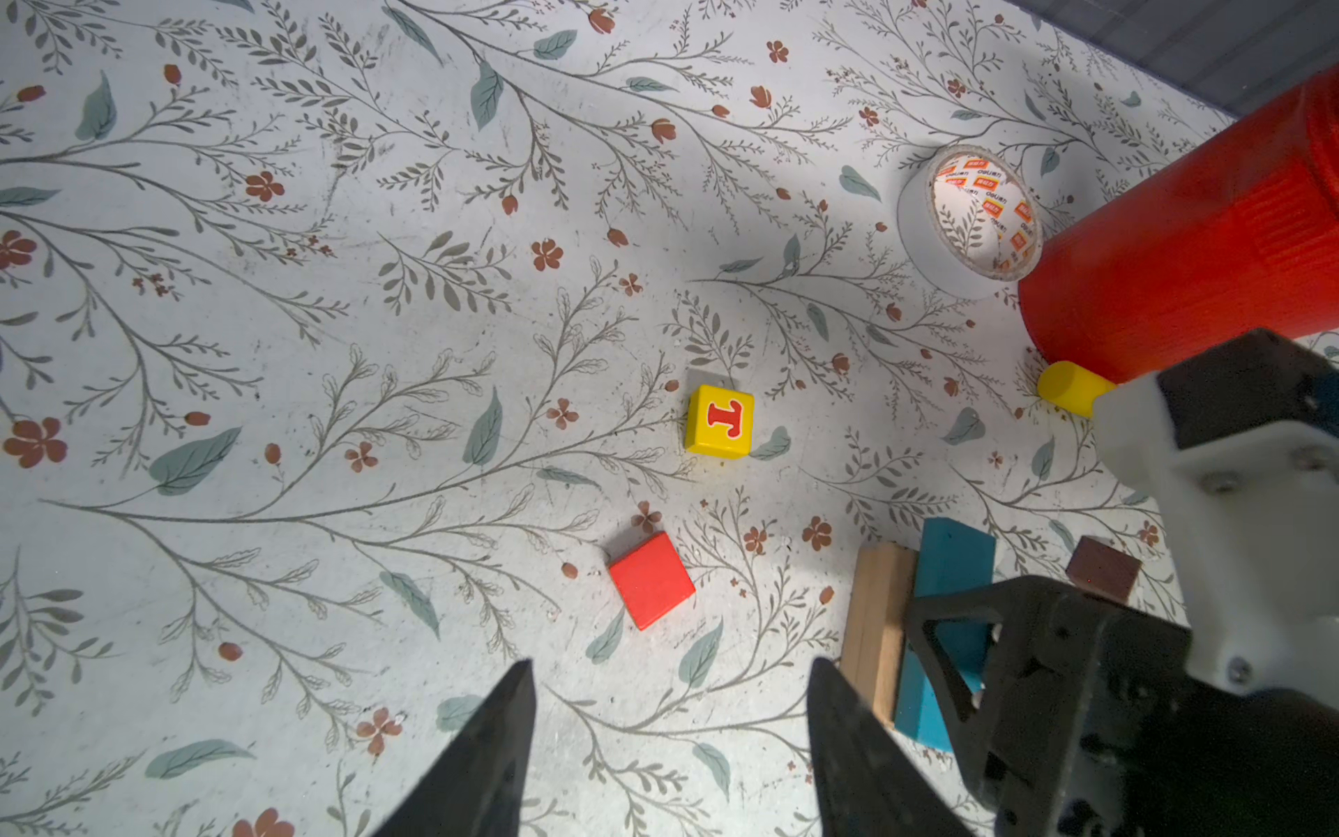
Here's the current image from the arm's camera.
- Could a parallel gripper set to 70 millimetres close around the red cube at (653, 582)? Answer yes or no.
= Yes
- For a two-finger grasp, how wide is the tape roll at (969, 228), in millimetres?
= 89
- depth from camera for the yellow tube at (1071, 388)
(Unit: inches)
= 11.4
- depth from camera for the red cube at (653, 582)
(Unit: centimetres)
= 21.1
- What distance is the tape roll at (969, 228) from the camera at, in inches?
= 12.9
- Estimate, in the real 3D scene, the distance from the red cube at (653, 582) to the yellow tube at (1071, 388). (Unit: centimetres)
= 28.0
